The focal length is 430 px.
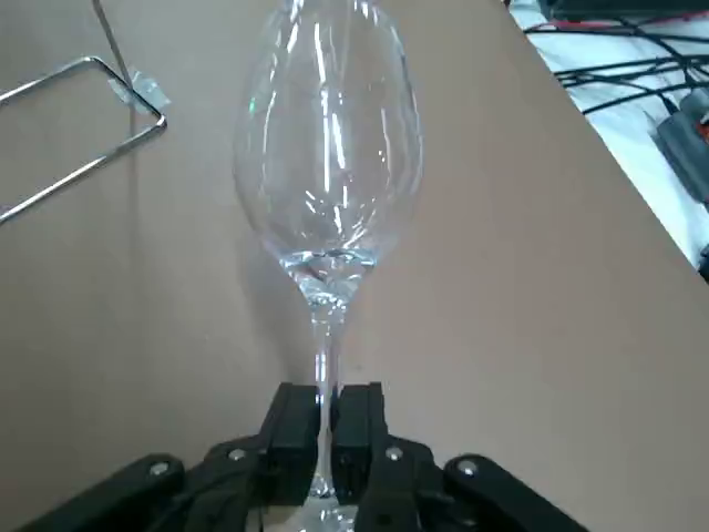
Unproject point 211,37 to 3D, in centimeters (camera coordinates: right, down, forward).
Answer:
(-15.3, -24.4, 44.4)

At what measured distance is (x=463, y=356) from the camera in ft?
1.020

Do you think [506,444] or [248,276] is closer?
[506,444]

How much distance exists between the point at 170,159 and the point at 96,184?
6.1 cm

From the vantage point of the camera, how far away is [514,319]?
32.8 cm

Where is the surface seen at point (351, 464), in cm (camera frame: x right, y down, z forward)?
(-0.2, 5.1, 11.1)

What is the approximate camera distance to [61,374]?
27.9 cm

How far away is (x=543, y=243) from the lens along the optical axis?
36.3cm

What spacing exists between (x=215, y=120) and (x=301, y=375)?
0.820ft

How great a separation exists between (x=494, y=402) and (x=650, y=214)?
0.241 metres

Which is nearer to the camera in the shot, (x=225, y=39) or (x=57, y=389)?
(x=57, y=389)

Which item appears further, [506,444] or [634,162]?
[634,162]

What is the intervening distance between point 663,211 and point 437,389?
284mm

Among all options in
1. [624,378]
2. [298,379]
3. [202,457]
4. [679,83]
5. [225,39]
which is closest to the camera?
[202,457]

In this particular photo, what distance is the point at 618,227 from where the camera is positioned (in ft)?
1.236

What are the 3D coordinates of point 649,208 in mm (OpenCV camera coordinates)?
(268, -57, 390)

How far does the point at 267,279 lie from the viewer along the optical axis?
32.4 centimetres

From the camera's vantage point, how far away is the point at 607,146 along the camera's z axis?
422 mm

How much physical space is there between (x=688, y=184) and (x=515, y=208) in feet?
0.605

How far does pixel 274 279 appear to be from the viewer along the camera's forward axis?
325 millimetres

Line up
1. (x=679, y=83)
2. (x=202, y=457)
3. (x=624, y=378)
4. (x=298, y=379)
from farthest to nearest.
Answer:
(x=679, y=83) > (x=624, y=378) > (x=298, y=379) > (x=202, y=457)

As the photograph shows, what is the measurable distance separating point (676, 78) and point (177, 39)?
0.546 m

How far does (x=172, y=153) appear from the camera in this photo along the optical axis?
37.1 centimetres
